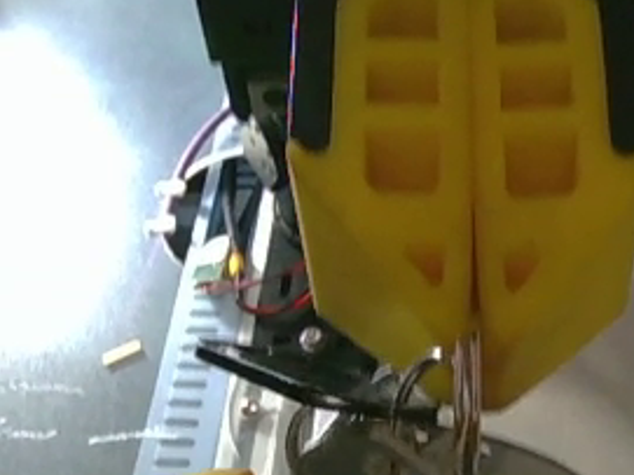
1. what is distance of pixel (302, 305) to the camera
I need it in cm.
53.2
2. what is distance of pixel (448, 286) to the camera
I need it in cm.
11.6
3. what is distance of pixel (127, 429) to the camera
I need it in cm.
50.8
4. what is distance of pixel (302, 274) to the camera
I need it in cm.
54.2
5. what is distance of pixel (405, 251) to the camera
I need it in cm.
11.9
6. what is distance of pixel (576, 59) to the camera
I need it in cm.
12.5
